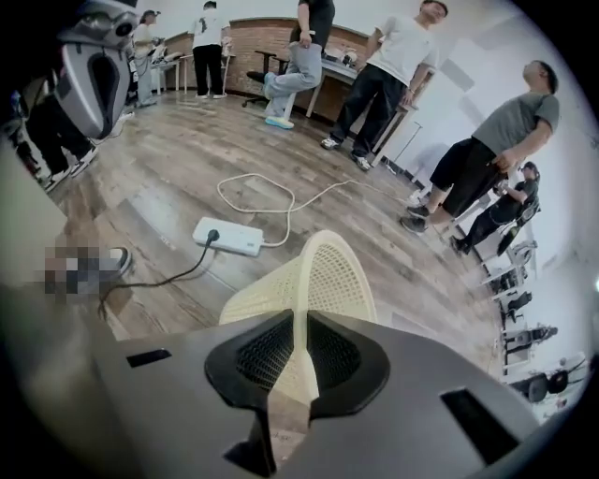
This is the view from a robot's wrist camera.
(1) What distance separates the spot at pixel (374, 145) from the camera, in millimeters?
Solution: About 1724 mm
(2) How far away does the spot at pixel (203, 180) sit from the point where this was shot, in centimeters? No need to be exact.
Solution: About 56 cm
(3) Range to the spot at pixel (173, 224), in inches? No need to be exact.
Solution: About 16 in
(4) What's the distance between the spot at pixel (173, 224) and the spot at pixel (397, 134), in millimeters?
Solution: About 1865 mm
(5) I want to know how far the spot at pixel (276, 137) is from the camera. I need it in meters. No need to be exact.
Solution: About 1.01 m
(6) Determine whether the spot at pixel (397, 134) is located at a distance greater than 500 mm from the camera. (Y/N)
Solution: Y
